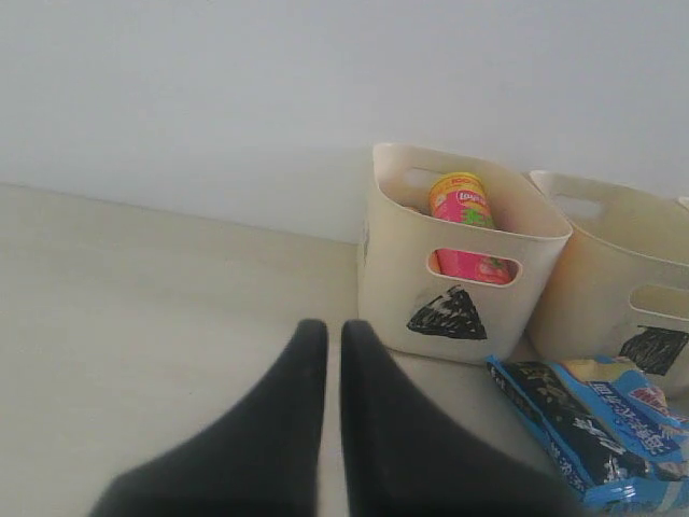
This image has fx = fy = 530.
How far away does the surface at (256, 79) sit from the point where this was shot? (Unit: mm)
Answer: About 601 mm from the camera.
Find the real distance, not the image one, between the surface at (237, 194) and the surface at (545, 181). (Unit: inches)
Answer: Straight line: 15 in.
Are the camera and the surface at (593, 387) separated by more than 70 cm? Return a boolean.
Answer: false
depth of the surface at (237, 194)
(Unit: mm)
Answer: It's about 664 mm away.
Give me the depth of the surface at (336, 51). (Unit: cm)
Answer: Its depth is about 59 cm.
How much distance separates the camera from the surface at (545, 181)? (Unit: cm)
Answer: Around 65 cm.
